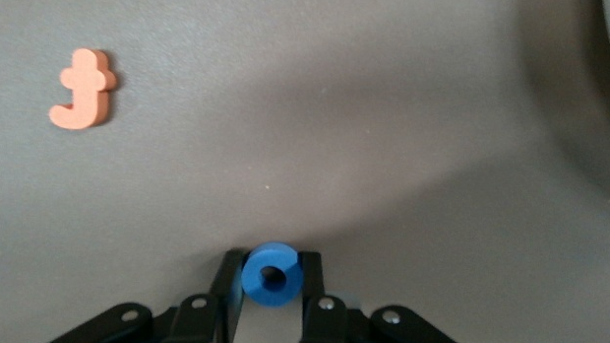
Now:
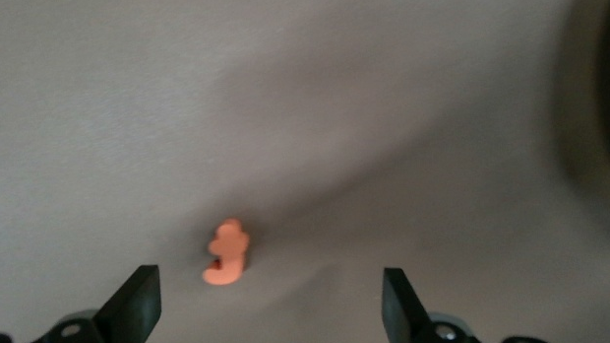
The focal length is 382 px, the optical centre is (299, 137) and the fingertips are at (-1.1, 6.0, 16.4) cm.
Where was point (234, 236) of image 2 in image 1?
[91, 65]
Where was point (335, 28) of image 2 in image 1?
out of view
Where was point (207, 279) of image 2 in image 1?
[53, 119]
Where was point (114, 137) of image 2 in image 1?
out of view
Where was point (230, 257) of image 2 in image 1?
[84, 94]
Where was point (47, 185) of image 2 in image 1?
out of view
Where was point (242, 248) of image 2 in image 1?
[101, 85]
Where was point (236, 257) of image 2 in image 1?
[92, 96]
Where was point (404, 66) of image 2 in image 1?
out of view
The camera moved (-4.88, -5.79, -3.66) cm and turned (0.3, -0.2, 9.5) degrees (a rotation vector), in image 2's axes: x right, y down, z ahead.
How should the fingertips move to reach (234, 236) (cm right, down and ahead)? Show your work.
Match in image 1: (91, 65)
Lens distortion: small
Corrected for the turn = (91, 65) rotated by (-0.3, 0.2, -9.5) degrees = (84, 102)
Shift in x = 84 - 234 = -150 px
Pixels from centre = 84 - 299 = -215 px
Depth = (focal length * move right - pixels from centre * move ahead) / shift = (382 * (-4.88) - (-215) * (-3.66)) / (-150) = (-1864.16 - 786.9) / (-150) = -2651.06 / (-150) = 17.7 cm
Right of the camera = (x - centre x) * depth / focal length = (234 - 299) * 17.7 / 382 = -3.0 cm
Down from the camera = (y - centre y) * depth / focal length = (236 - 137) * 17.7 / 382 = 4.6 cm
Offset = (right, down, depth) - fingertips = (-3.0, 4.6, 17.7) - (-1.1, 6.0, 16.4) = (-1.9, -1.4, 1.3) cm
Between the fingers? maybe
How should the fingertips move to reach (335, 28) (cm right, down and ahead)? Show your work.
Match in image 1: out of view, so can't triangulate
Depth by eye ≈ 17.1 cm
Right of the camera = (x - centre x) * depth / focal length = (335 - 299) * 17.1 / 382 = 1.6 cm
Down from the camera = (y - centre y) * depth / focal length = (28 - 137) * 17.1 / 382 = -4.9 cm
Offset = (right, down, depth) - fingertips = (1.6, -4.9, 17.1) - (-1.1, 6.0, 16.4) = (2.7, -10.9, 0.7) cm
Between the fingers? no
